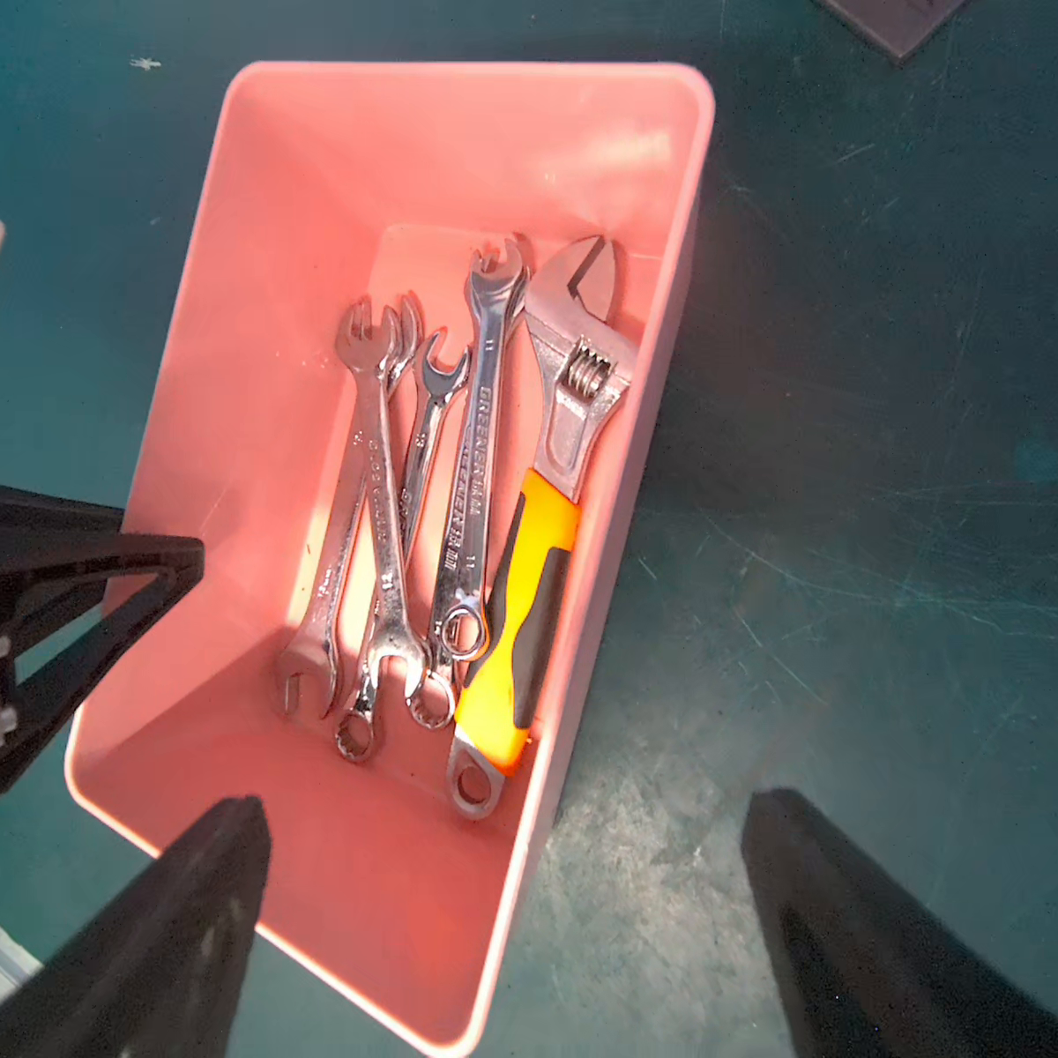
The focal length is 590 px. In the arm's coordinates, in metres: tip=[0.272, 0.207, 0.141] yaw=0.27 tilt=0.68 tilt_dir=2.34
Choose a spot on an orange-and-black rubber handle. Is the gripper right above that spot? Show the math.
Orange-and-black rubber handle: pixel (530, 587)
Going straight down, the gripper lands at: (621, 706)
Error right in the image ≈ -0.029 m
Error up in the image ≈ 0.040 m
Image right, in the arm's axes = (cos(yaw), sin(yaw)) = (cos(0.27), sin(0.27)) = (0.964, 0.267)
Image up, in the arm's axes = (-sin(yaw), cos(yaw)) = (-0.267, 0.964)
Move = error right × image right + error up × image up = -0.029 × (0.964, 0.267) + 0.040 × (-0.267, 0.964) = (-0.039, 0.031) m
Goal = tip + move = (0.272, 0.207) + (-0.039, 0.031) = (0.233, 0.238) m
Length of the move = √((-0.039)² + 0.031²) = 0.050 m
Lined up (within 0.02 m)? 0.050 ≥ 0.02, so no
